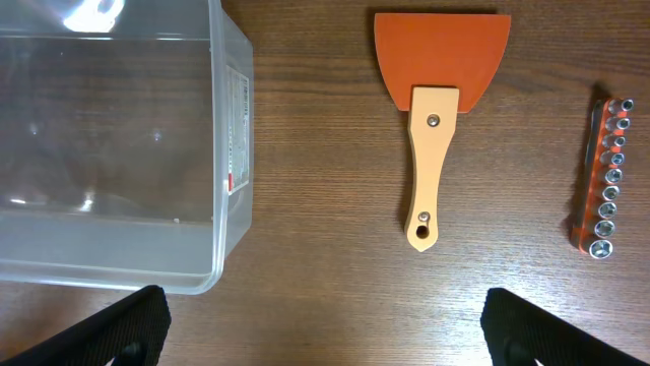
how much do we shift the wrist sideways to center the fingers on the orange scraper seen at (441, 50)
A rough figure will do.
It's 3 inches right.

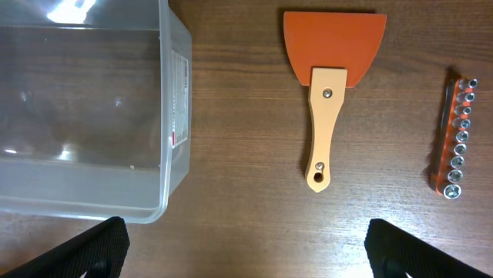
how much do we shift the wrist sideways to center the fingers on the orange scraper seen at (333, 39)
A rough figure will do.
It's 3 inches right.

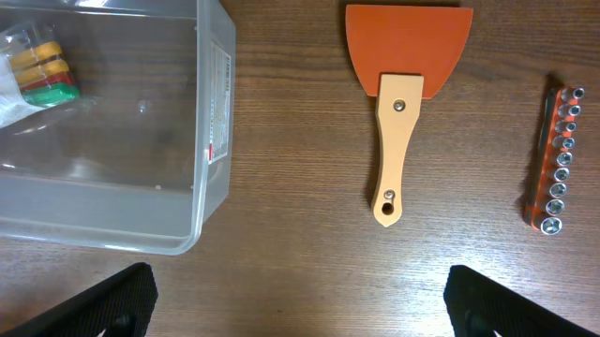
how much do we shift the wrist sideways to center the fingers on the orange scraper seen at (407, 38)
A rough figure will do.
It's 3 inches right.

